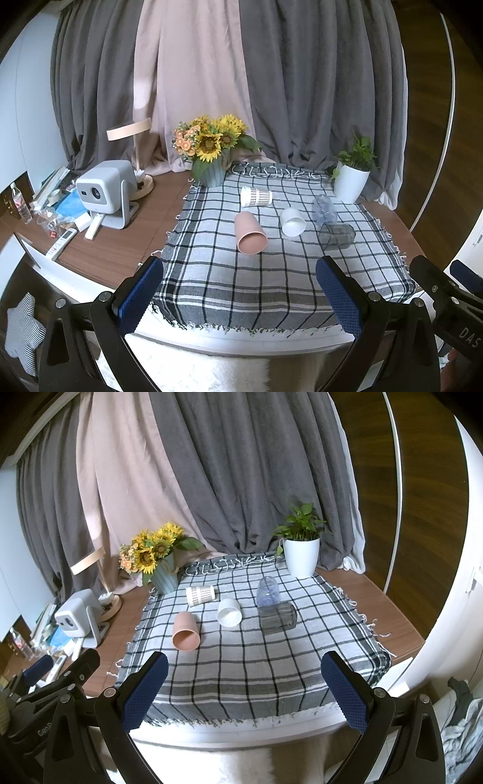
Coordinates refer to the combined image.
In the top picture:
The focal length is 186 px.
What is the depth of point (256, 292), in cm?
36.8
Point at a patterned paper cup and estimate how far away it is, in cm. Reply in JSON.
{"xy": [256, 196], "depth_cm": 59.0}
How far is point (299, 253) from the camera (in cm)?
45.9
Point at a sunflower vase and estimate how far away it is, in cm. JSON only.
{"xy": [212, 150], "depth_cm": 56.3}
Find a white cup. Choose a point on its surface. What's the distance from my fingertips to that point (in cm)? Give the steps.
Where the fingertips would meet: at (239, 253), depth ≈ 13.1 cm
White cup: at (292, 221), depth ≈ 49.5 cm
Ahead = object depth − fingertip depth = 49.5 − 13.1 = 36.4 cm
Right of the fingertips ≈ 14.5 cm
Down from the fingertips ≈ 1.2 cm
Straight-line distance = √(ahead² + right² + down²) = √(36.4² + 14.5² + 1.2²) = 39.2 cm
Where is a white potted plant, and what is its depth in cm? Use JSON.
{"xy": [352, 178], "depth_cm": 60.2}
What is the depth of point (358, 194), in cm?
64.4
